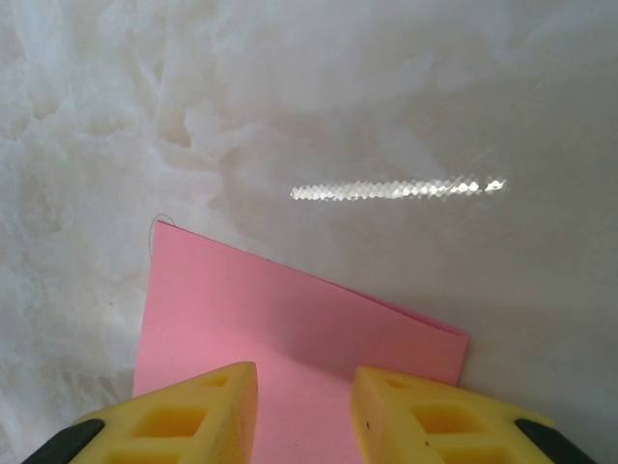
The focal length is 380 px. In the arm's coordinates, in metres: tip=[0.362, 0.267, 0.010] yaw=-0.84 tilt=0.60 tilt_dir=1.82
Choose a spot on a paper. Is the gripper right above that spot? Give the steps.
Paper: at (224, 304)
Spot straight below the gripper: (319, 372)
Error right in the image ≈ -0.031 m
Error up in the image ≈ 0.012 m
Image right, in the arm's axes = (cos(yaw), sin(yaw)) = (cos(-0.84), sin(-0.84)) = (0.667, -0.745)
Image up, in the arm's axes = (-sin(yaw), cos(yaw)) = (0.745, 0.667)
Move = error right × image right + error up × image up = -0.031 × (0.667, -0.745) + 0.012 × (0.745, 0.667) = (-0.012, 0.031) m
Target = tip + move = (0.362, 0.267) + (-0.012, 0.031) = (0.350, 0.298) m
Distance to move = √((-0.012)² + 0.031²) = 0.033 m
Lined up (within 0.02 m)? 0.033 ≥ 0.02, so no
